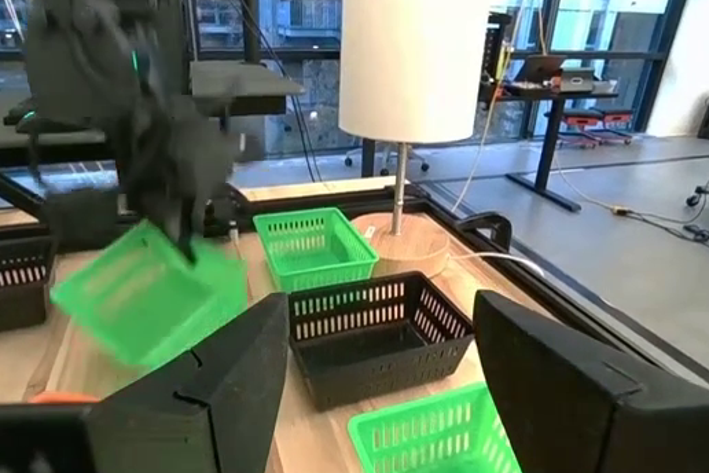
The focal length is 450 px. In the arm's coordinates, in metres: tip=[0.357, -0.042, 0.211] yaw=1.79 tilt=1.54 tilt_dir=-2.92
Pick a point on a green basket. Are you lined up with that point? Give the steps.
Green basket: at (434, 437)
Spot straight below the gripper: below the picture
Offset right in the picture ≈ 0.056 m
Offset up in the picture ≈ 0.138 m
Picture right, in the arm's axes = (cos(yaw), sin(yaw)) = (cos(1.79), sin(1.79)) = (-0.217, 0.976)
Picture up, in the arm's axes = (-sin(yaw), cos(yaw)) = (-0.976, -0.217)
Move = offset right × picture right + offset up × picture up = 0.056 × (-0.217, 0.976) + 0.138 × (-0.976, -0.217) = (-0.147, 0.025) m
New position = tip + move = (0.357, -0.042) + (-0.147, 0.025) = (0.210, -0.017) m
Length of the move = √((-0.147)² + 0.025²) = 0.149 m
Lined up (within 0.02 m)? 0.149 ≥ 0.02, so no
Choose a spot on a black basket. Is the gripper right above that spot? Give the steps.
Black basket: at (379, 329)
Spot straight below the gripper: below the picture
Offset right in the picture ≈ 0.029 m
Offset up in the picture ≈ 0.291 m
Picture right, in the arm's axes = (cos(yaw), sin(yaw)) = (cos(1.79), sin(1.79)) = (-0.217, 0.976)
Picture up, in the arm's axes = (-sin(yaw), cos(yaw)) = (-0.976, -0.217)
Move = offset right × picture right + offset up × picture up = 0.029 × (-0.217, 0.976) + 0.291 × (-0.976, -0.217) = (-0.290, -0.035) m
New position = tip + move = (0.357, -0.042) + (-0.290, -0.035) = (0.067, -0.077) m
Length of the move = √((-0.290)² + (-0.035)²) = 0.292 m
Lined up (within 0.02 m)? 0.292 ≥ 0.02, so no
